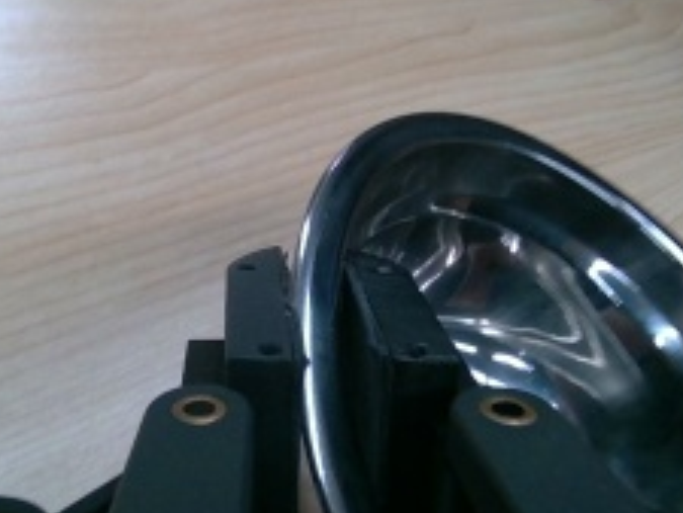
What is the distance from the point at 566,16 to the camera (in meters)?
0.340

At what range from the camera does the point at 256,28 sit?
0.238 m

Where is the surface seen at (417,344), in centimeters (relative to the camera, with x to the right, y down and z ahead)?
(0.9, 1.1, 8.3)

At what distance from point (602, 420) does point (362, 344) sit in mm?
113

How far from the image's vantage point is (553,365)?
0.594 feet

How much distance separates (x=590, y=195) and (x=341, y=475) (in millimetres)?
131

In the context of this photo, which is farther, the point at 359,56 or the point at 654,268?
the point at 359,56

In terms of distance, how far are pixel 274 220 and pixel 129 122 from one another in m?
0.052

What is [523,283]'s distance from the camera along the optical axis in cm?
18.7

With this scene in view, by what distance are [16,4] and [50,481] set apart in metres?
0.154

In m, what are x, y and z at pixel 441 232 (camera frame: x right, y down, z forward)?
(0.026, -0.006, 0.180)

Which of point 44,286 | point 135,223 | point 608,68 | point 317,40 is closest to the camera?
point 44,286

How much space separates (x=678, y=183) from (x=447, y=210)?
0.476 feet

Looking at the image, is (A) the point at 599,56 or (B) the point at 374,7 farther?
(A) the point at 599,56

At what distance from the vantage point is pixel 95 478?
125 mm

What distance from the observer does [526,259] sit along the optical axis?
188 millimetres

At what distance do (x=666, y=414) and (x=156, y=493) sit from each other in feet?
0.506

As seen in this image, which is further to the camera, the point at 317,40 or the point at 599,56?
the point at 599,56

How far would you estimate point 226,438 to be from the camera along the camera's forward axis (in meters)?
0.066

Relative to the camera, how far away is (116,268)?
15.5 cm

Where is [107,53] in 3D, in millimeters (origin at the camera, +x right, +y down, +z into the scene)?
(-74, -64, 201)

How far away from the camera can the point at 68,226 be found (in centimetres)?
15.7

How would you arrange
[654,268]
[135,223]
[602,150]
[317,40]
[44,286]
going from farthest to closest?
1. [602,150]
2. [317,40]
3. [654,268]
4. [135,223]
5. [44,286]
